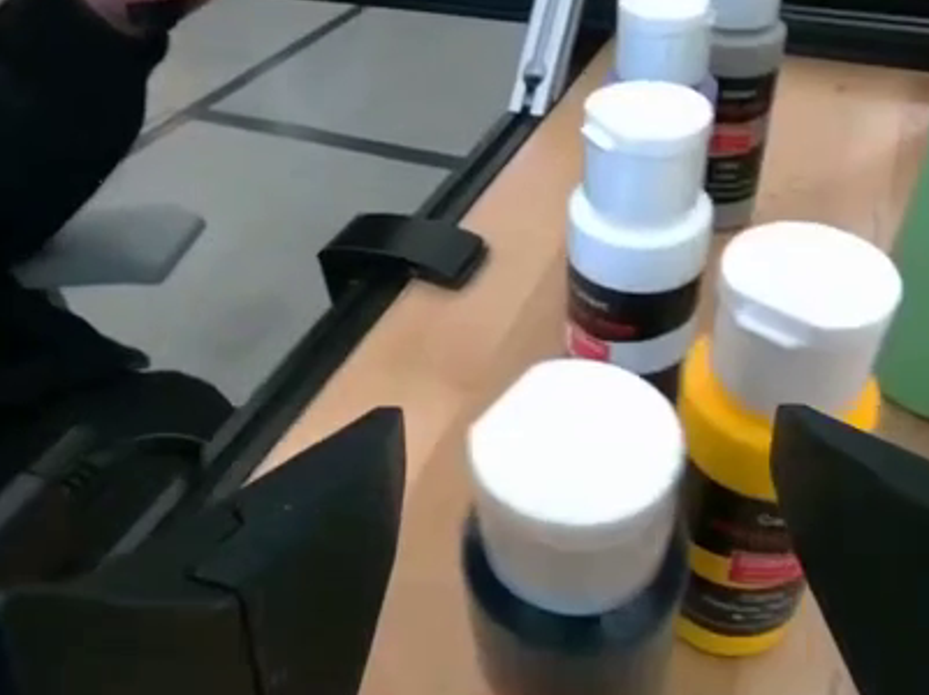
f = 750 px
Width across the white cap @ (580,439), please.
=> 0.024 meters
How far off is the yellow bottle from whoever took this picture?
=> 0.115 meters
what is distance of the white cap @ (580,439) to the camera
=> 0.094 meters
